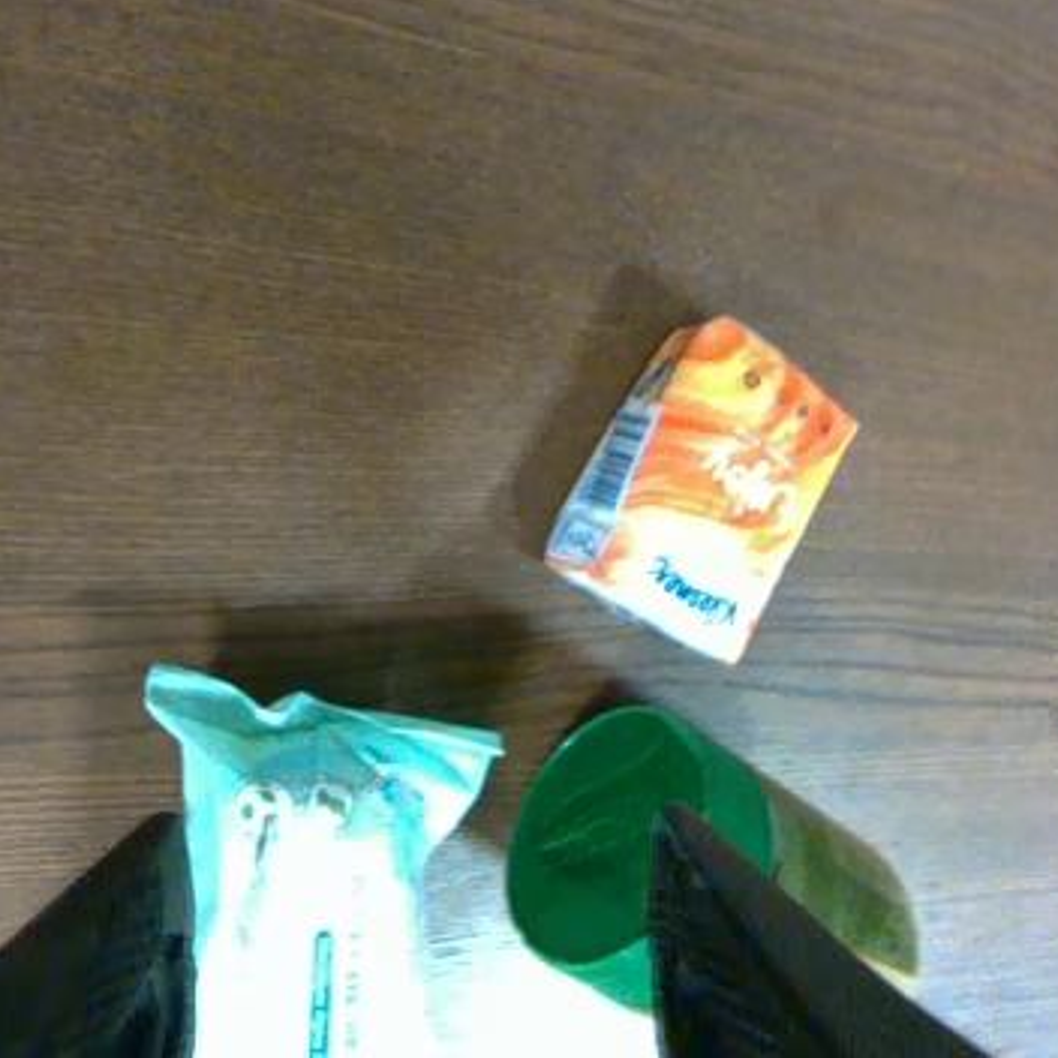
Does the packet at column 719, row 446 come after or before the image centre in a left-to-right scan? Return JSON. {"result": "after"}
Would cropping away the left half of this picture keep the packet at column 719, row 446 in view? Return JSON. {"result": "yes"}
